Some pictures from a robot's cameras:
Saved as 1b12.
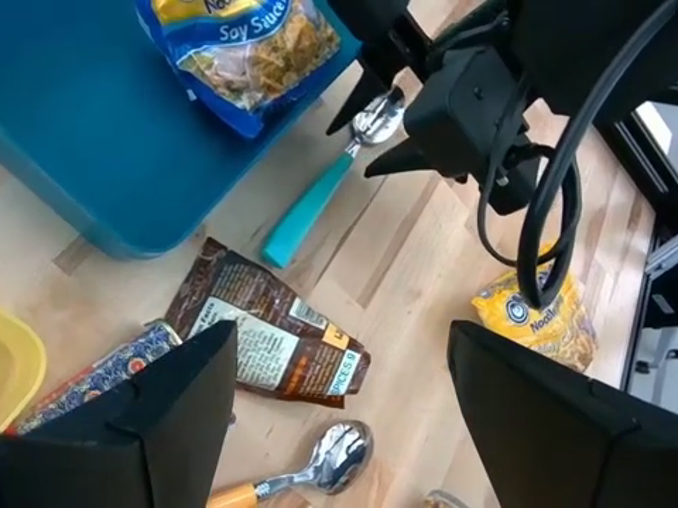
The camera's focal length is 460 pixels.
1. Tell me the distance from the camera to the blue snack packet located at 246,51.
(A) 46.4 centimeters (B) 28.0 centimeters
B
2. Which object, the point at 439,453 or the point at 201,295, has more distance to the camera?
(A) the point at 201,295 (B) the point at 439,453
B
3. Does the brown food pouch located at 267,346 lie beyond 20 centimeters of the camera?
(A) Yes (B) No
A
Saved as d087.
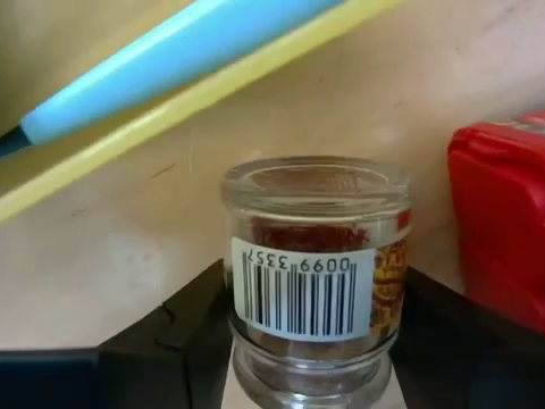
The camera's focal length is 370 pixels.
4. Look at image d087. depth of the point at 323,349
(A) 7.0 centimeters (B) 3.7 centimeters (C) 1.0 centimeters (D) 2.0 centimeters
A
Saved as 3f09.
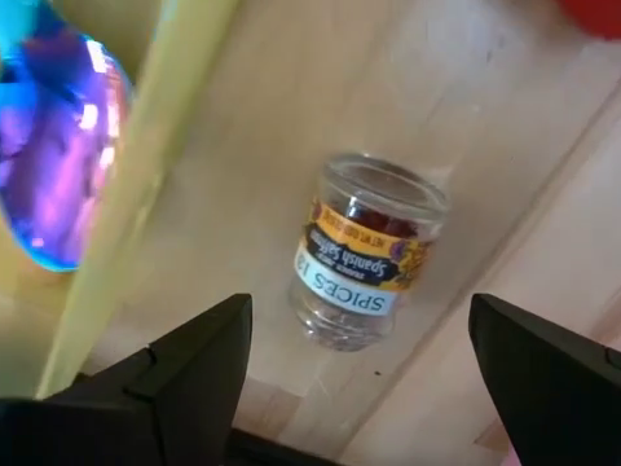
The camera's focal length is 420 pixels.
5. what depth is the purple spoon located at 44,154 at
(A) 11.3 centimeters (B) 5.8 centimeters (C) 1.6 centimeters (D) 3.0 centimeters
A
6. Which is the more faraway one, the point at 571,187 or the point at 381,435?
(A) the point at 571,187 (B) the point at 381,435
B
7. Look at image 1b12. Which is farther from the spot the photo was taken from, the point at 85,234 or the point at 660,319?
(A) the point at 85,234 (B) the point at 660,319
B
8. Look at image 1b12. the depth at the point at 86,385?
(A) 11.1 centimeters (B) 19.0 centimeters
B
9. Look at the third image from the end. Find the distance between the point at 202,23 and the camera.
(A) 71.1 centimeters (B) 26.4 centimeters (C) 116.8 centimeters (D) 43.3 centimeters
B
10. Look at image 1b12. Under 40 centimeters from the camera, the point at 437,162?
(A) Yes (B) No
A
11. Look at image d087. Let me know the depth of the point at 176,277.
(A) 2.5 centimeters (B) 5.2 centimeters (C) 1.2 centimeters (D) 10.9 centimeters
D
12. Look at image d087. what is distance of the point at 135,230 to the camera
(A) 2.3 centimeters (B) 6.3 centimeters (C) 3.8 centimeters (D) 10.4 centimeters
D
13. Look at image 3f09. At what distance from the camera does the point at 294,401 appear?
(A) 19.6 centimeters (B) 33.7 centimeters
A
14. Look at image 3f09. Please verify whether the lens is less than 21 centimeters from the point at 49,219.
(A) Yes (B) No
A
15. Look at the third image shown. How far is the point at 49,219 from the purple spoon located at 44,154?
1.7 centimeters
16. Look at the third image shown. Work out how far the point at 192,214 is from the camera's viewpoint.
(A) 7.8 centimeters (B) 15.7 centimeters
B
